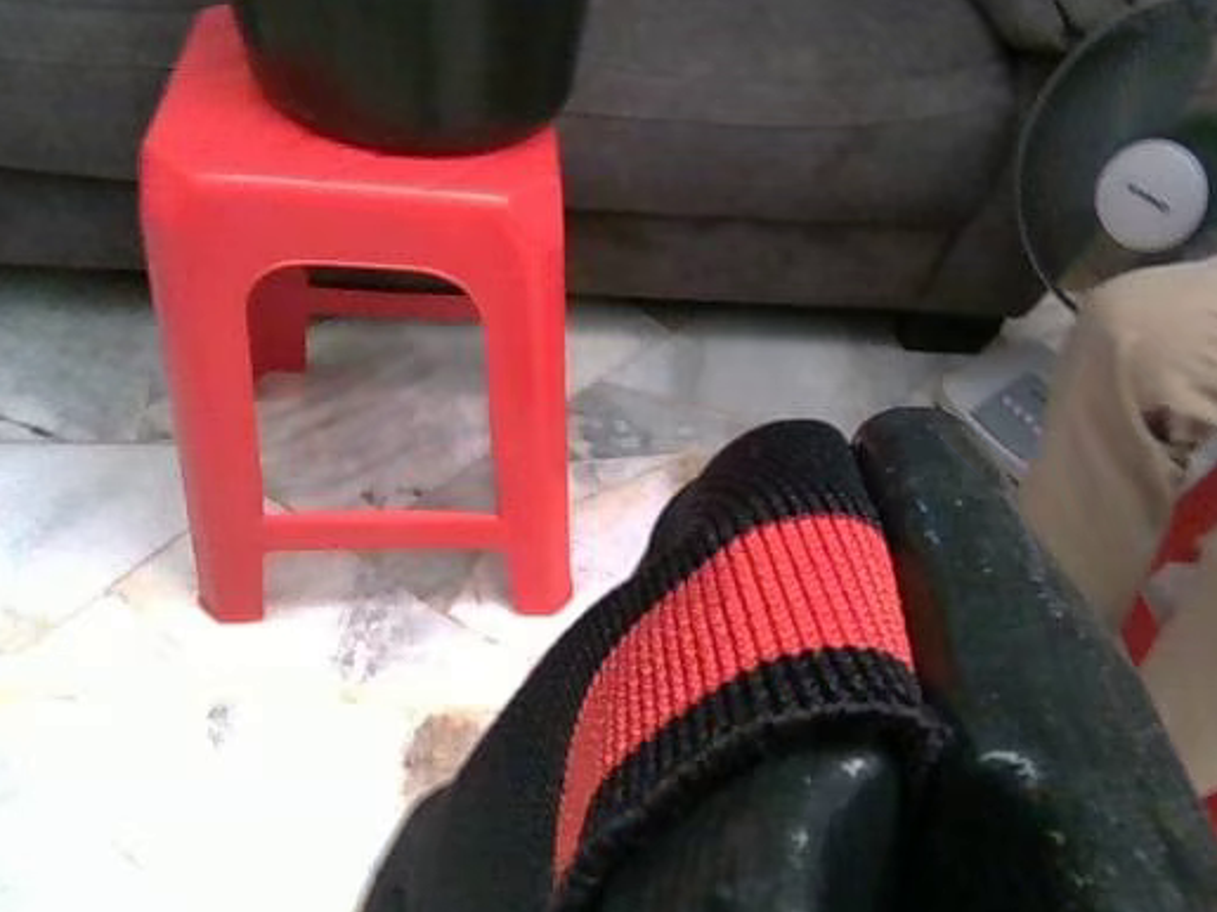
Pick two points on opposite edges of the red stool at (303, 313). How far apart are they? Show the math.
True size ≈ 27.6 cm
Opposite edges: (159, 317), (563, 306)
Size in pixels = √((563 - 159)² + (317 - 306)²) = 404 px
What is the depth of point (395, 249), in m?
0.629
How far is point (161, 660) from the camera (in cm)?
83.7
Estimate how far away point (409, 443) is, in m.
1.044
